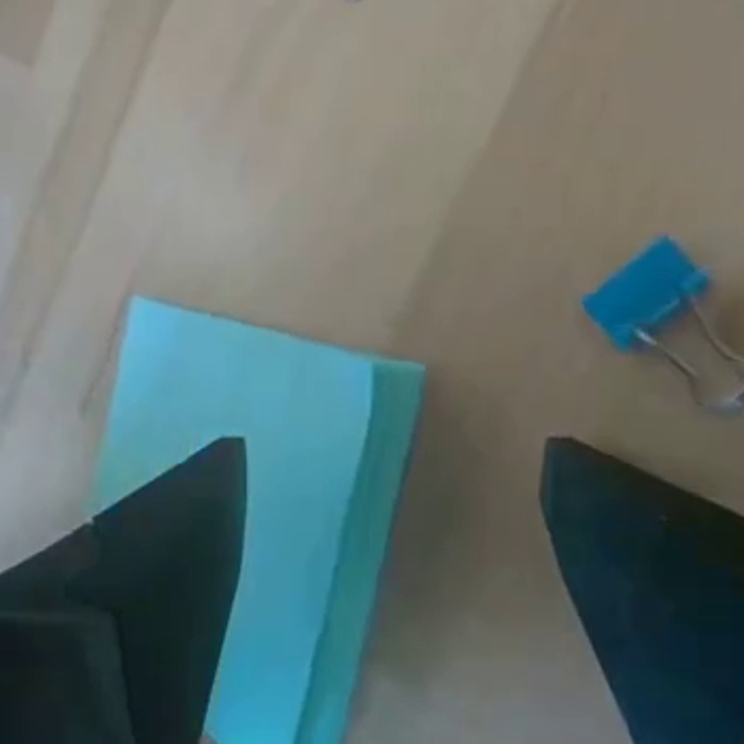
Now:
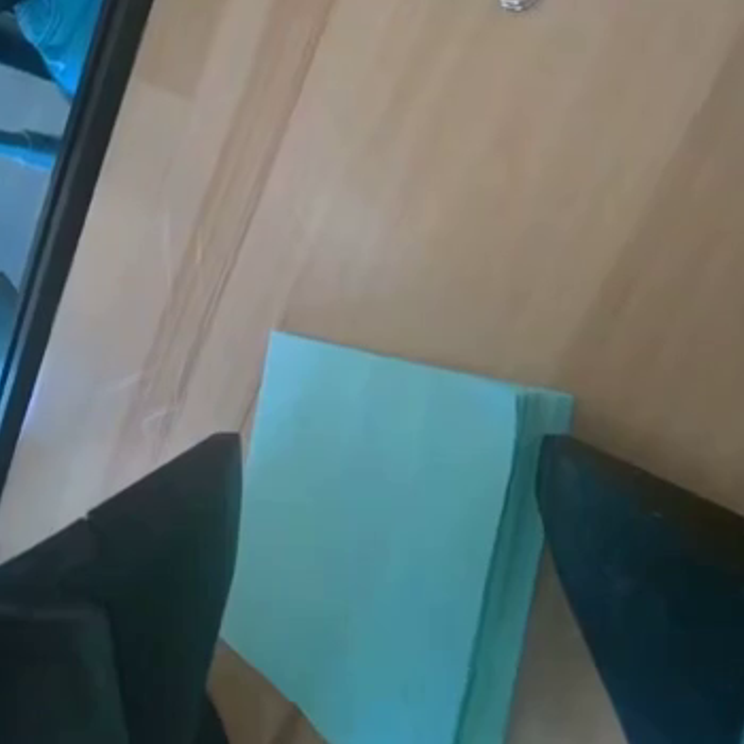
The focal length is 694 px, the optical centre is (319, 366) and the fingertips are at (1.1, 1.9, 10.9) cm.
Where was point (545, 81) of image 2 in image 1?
[374, 68]
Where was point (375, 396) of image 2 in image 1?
[237, 366]
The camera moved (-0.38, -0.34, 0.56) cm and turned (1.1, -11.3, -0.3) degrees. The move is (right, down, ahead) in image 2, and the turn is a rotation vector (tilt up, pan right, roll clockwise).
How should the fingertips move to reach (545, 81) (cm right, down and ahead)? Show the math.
Match in image 1: (374, 68)
Lens distortion: small
Without the rotation = (374, 68) rotated by (-1.1, 11.3, 0.3) degrees = (516, 74)
Shift in x = 516 - 545 = -29 px
Pixels from centre = 516 - 319 = 197 px
Depth = (focal length * move right - pixels from centre * move ahead) / shift = (694 * (-0.38) - 197 * 0.56) / (-29) = (-263.72 - 110.32) / (-29) = -374.04 / (-29) = 12.9 cm
Right of the camera = (x - centre x) * depth / focal length = (545 - 319) * 12.9 / 694 = 4.2 cm
Down from the camera = (y - centre y) * depth / focal length = (81 - 366) * 12.9 / 694 = -5.3 cm
Offset = (right, down, depth) - fingertips = (4.2, -5.3, 12.9) - (1.1, 1.9, 10.9) = (3.1, -7.2, 2.0) cm
If I closed now, would that point be between the fingertips? no
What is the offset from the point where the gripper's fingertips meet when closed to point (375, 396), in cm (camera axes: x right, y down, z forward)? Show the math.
Match in image 1: (237, 366)
Lens distortion: small
Without the rotation = (237, 366) rotated by (-1.1, 11.3, 0.3) degrees = (374, 379)
Shift in y = 379 - 396 = -17 px
Pixels from centre = 379 - 366 = 13 px
Depth = (focal length * move down - pixels from centre * move ahead) / shift = (694 * (-0.34) - 13 * 0.56) / (-17) = (-235.96 - 7.28) / (-17) = -243.24 / (-17) = 14.3 cm
Right of the camera = (x - centre x) * depth / focal length = (375 - 319) * 14.3 / 694 = 1.2 cm
Down from the camera = (y - centre y) * depth / focal length = (396 - 366) * 14.3 / 694 = 0.6 cm
Offset = (right, down, depth) - fingertips = (1.2, 0.6, 14.3) - (1.1, 1.9, 10.9) = (0.1, -1.3, 3.4) cm
If I closed now, would that point be between the fingertips? no
